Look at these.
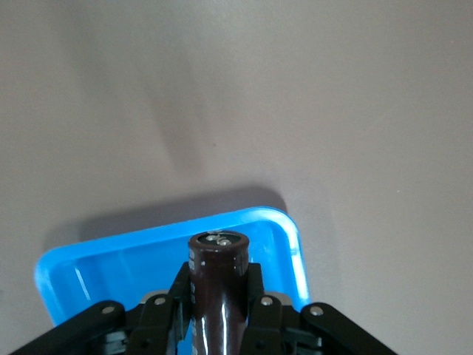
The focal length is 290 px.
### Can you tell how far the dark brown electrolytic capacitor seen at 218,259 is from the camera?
It's about 12.7 centimeters away.

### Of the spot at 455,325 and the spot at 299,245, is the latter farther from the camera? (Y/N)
N

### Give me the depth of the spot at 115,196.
29.1 centimeters or so.

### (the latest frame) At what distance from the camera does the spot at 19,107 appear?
It's about 26.6 centimeters away.

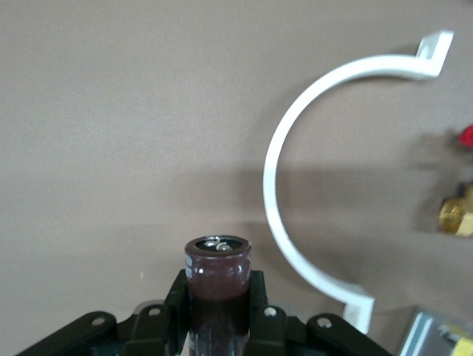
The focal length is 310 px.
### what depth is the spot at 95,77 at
Approximately 22.5 centimeters.

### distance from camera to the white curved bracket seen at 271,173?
The camera is 20.0 centimeters from the white curved bracket seen at 271,173.

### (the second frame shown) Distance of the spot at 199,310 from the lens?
Somewhere near 13.4 centimeters.

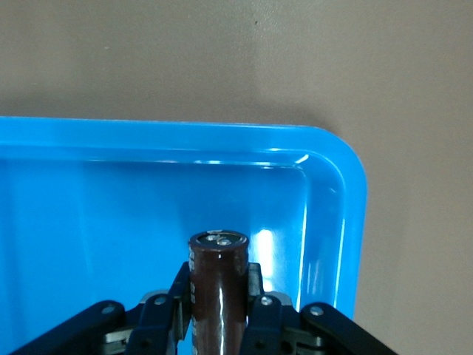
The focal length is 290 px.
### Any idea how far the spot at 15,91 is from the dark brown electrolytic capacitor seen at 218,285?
About 16.8 centimeters apart.

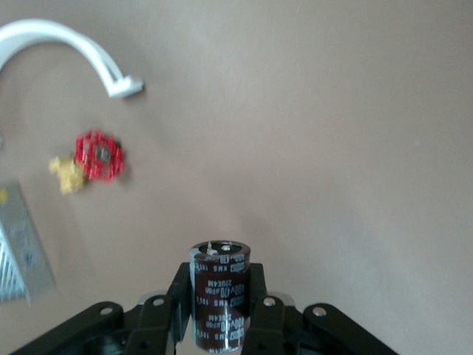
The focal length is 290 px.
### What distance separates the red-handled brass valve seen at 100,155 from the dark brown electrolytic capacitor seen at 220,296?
My estimate is 20.8 centimeters.

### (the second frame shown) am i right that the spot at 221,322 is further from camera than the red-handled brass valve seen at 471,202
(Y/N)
N

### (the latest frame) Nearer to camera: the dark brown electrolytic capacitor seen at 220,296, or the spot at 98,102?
The dark brown electrolytic capacitor seen at 220,296, by the look of it.

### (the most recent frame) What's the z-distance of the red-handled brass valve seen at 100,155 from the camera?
Roughly 27.7 centimeters.

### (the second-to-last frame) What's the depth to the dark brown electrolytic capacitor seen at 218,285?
I'd say 12.5 centimeters.

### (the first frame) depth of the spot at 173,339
Estimated at 10.5 centimeters.

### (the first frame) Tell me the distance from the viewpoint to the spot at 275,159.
Roughly 28.5 centimeters from the viewpoint.

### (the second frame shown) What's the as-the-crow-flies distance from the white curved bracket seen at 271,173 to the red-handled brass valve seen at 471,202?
Straight line: 12.9 centimeters.

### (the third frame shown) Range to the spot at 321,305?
It's about 11.2 centimeters away.

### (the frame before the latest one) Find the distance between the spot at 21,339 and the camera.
19.9 centimeters, roughly.

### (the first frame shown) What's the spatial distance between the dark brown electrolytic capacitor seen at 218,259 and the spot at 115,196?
20.2 centimeters

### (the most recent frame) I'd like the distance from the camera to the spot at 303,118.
Maybe 29.0 centimeters.

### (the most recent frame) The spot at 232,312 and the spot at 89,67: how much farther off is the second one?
It's 16.9 centimeters deeper.

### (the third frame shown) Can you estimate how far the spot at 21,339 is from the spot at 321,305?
approx 21.3 centimeters

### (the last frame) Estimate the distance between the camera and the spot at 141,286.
That's 33.6 centimeters.

